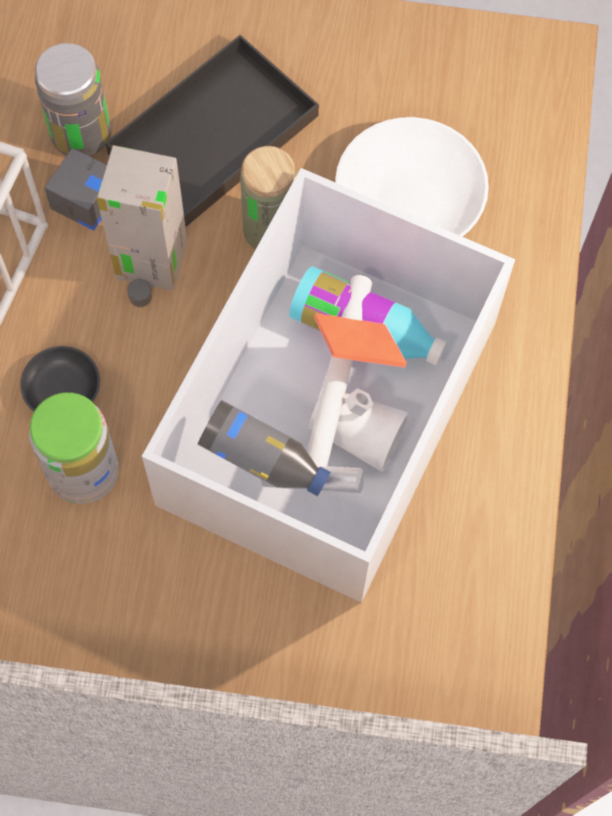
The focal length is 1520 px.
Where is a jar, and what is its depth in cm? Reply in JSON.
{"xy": [264, 189], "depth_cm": 170.8}
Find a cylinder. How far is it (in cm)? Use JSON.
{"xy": [139, 292], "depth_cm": 180.5}
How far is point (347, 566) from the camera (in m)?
1.59
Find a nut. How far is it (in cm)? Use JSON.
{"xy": [358, 402], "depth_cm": 168.2}
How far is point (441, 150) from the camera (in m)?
1.88
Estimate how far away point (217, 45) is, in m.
1.96
